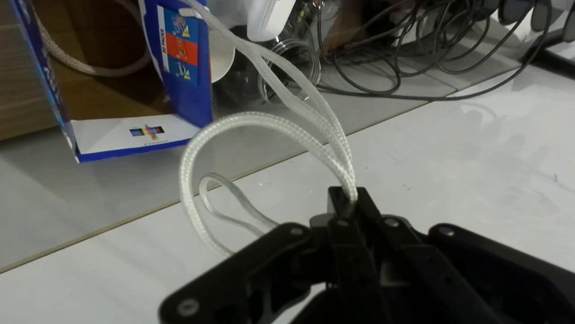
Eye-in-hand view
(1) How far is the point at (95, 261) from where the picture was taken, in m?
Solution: 0.390m
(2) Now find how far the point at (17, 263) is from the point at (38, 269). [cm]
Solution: 2.8cm
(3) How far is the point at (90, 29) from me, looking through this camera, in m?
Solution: 0.483m
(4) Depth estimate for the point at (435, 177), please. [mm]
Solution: 540mm
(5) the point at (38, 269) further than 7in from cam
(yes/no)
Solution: yes
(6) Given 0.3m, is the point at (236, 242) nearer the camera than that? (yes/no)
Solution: no
